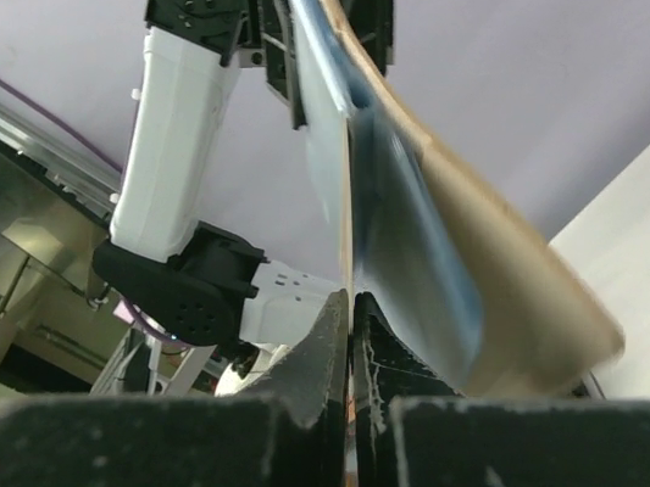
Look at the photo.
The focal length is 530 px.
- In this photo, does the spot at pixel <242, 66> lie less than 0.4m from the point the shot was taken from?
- Yes
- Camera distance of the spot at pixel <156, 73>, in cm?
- Maybe 35.9cm.
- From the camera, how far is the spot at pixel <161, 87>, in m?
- Looks like 0.364m.
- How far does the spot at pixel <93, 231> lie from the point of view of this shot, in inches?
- The camera is 25.8in from the spot at pixel <93, 231>.
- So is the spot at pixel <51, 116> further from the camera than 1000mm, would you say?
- No
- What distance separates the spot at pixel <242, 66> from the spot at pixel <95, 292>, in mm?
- That's roughly 663mm.
